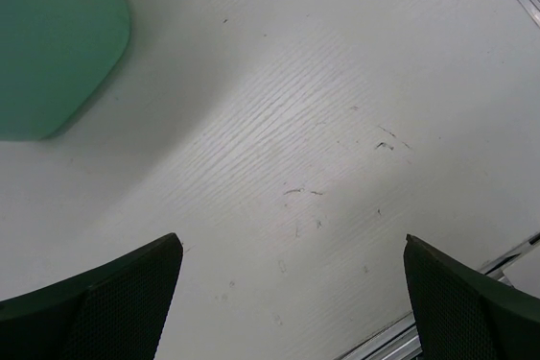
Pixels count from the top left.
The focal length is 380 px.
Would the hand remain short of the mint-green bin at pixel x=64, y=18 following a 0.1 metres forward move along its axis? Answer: yes
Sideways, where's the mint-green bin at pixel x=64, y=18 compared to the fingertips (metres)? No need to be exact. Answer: left: 0.17 metres
